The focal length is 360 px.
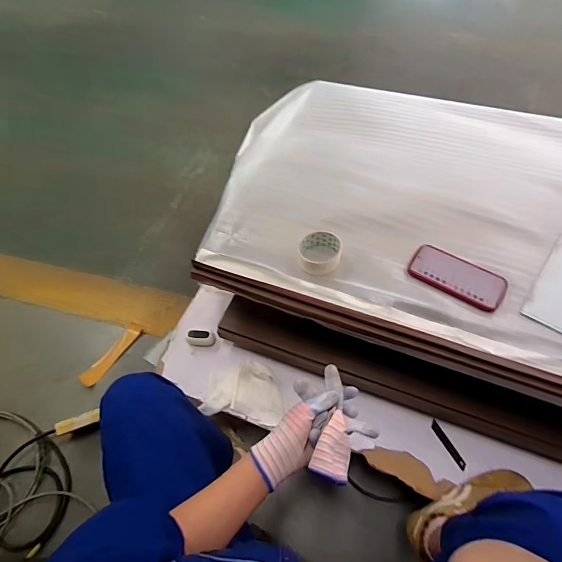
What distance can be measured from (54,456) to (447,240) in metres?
1.169

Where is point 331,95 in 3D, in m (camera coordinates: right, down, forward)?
(0.157, -0.578, 1.113)

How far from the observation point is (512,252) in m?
0.720

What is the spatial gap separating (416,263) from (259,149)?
50.4 centimetres

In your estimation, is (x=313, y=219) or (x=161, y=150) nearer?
(x=313, y=219)

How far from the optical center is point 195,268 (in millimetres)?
741

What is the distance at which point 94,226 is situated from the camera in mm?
1805

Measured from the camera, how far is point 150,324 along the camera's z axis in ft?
3.967

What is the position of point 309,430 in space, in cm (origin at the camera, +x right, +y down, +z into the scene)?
(3.9, 20.3, 48.5)

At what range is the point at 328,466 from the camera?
43.6 centimetres

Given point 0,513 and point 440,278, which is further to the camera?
point 0,513

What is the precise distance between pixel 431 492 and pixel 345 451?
380 millimetres

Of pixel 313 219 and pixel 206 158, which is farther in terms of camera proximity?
pixel 206 158

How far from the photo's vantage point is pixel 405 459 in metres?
0.746

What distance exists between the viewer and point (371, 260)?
730mm

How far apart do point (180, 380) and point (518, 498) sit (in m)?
0.727

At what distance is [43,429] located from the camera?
106.4 cm

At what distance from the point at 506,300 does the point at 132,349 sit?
1.036 meters

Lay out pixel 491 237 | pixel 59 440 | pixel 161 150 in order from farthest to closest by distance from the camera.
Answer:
pixel 161 150, pixel 59 440, pixel 491 237

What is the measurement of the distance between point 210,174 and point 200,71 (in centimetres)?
68.5

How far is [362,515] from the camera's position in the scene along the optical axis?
2.786 ft

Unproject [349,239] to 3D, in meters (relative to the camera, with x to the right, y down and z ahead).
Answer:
(0.147, -0.088, 0.762)

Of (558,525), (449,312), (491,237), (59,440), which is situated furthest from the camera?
(59,440)
